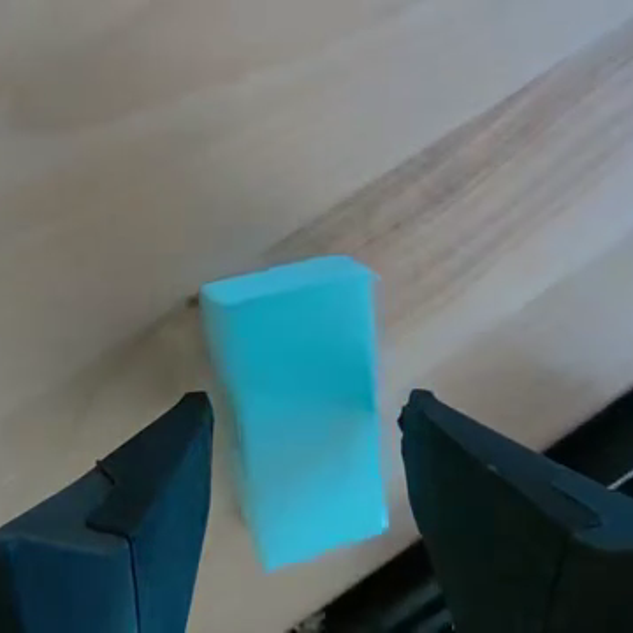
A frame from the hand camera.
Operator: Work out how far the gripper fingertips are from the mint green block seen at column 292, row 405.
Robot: It measures 4 millimeters.
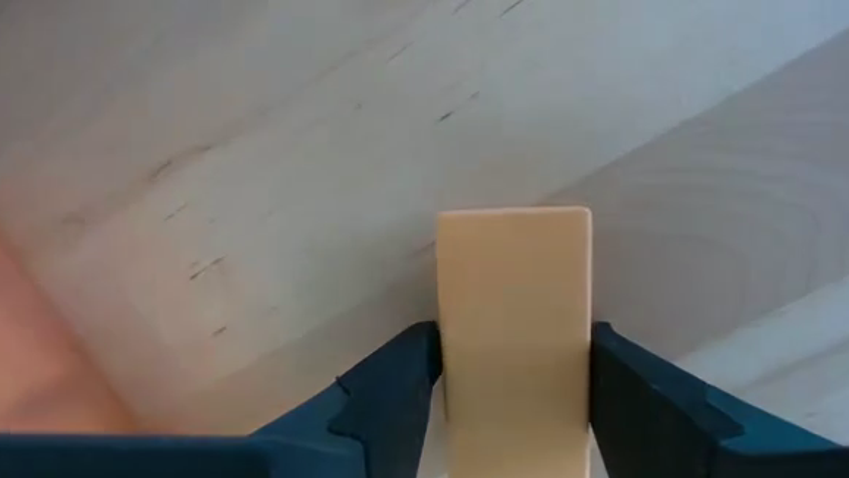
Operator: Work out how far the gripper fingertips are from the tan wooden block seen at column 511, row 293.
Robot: It measures 22 millimeters.
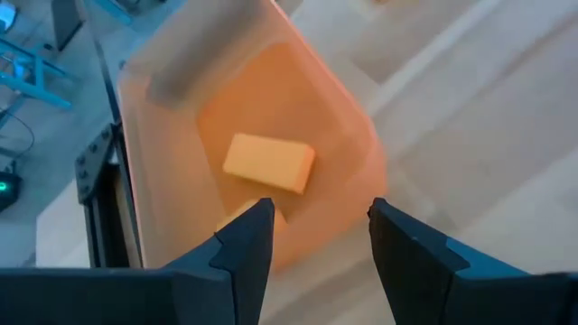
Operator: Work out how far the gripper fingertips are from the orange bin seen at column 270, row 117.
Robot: It measures 135 millimeters.
